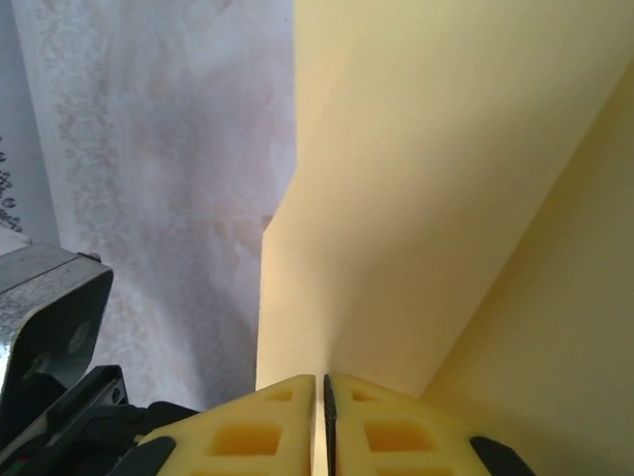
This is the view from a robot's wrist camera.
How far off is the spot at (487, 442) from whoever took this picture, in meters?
Maybe 0.061 m.

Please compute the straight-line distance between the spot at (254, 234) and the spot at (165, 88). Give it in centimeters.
I'd say 8.3 cm.

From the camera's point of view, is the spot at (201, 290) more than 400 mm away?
no

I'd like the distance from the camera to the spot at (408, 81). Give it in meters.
The camera is 0.071 m from the spot at (408, 81).

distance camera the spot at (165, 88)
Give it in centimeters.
Maybe 17.1 cm.

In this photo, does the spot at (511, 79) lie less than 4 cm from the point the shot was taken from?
no

